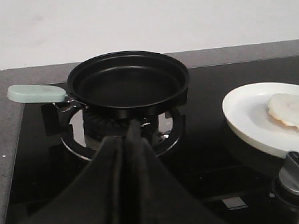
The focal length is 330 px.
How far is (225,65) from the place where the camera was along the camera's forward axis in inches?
26.67

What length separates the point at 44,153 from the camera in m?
0.44

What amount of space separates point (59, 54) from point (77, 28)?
6.8 cm

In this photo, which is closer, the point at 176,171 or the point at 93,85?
the point at 176,171

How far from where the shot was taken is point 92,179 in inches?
3.44

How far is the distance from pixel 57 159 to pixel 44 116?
60 millimetres

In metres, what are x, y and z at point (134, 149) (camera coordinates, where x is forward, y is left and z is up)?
(0.108, 0.005, -0.012)

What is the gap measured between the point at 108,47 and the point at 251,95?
12.61 inches

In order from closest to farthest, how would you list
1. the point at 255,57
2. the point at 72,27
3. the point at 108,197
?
the point at 108,197, the point at 72,27, the point at 255,57

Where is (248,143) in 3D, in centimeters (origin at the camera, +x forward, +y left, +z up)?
(45.7, -13.3, -4.2)

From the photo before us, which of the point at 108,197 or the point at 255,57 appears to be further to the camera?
the point at 255,57

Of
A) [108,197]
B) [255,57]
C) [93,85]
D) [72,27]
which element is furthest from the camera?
[255,57]

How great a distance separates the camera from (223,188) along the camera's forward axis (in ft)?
1.27

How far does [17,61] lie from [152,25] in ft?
0.98

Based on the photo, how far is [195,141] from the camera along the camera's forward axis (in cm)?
46.3

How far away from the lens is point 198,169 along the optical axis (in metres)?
0.41

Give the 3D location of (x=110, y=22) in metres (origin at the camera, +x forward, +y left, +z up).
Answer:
(0.670, 0.082, 0.189)

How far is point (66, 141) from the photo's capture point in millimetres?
442

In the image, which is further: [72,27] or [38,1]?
[72,27]

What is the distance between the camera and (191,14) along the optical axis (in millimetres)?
708

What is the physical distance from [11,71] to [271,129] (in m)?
0.50

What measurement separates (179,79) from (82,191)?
15.13 inches

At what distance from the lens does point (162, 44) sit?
2.398 feet
